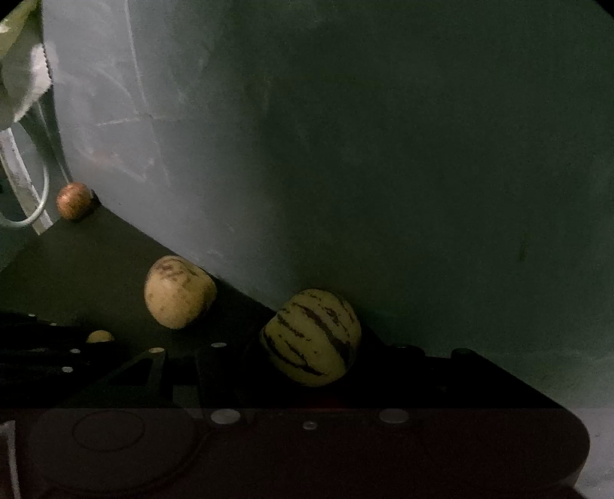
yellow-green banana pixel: can't see any yellow-green banana
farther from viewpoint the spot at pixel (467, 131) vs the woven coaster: no woven coaster visible
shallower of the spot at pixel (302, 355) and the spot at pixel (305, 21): the spot at pixel (305, 21)
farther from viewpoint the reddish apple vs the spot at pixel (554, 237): the reddish apple
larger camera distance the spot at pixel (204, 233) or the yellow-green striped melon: the spot at pixel (204, 233)
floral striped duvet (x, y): not in this picture
